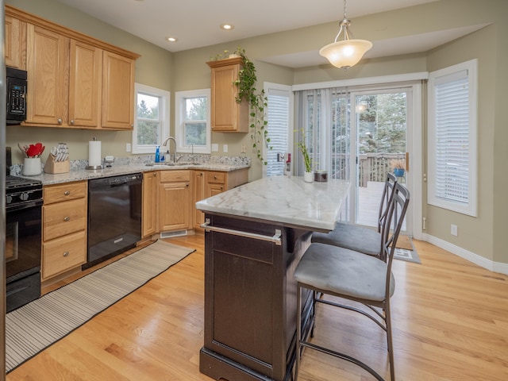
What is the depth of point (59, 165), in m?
2.836
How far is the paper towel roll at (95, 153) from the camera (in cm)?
331.2
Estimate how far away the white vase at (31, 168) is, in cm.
263.7
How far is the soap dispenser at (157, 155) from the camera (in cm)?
432.4
